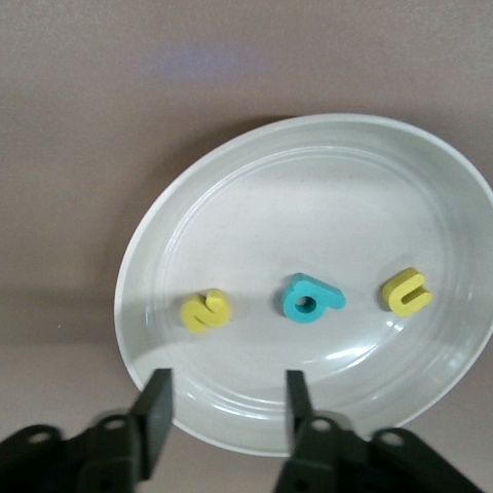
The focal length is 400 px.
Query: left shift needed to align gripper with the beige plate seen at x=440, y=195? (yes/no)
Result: no
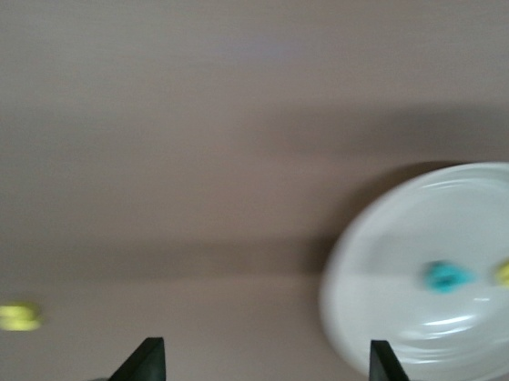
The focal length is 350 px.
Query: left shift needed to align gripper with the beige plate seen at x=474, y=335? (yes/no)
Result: no
